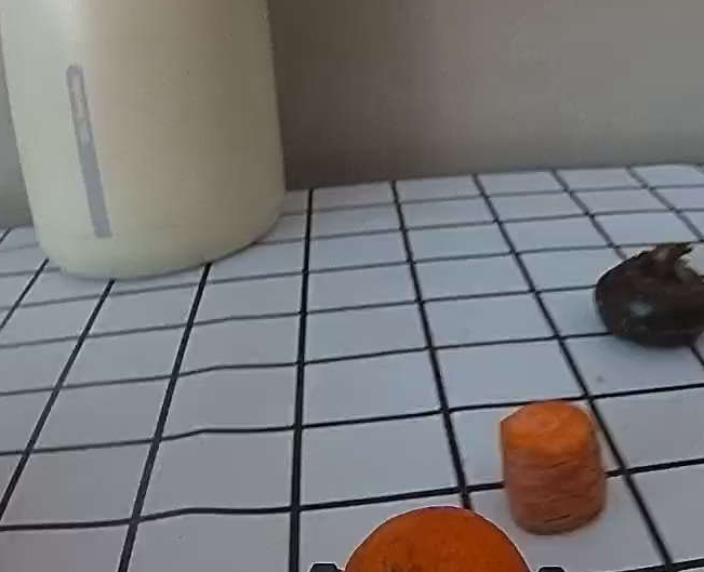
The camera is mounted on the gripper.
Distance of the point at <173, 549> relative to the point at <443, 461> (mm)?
Looks like 83 millimetres.
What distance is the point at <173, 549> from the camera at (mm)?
The depth is 210 millimetres.
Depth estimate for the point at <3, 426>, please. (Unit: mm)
It's about 276 millimetres away.
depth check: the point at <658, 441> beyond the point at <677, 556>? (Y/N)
Y
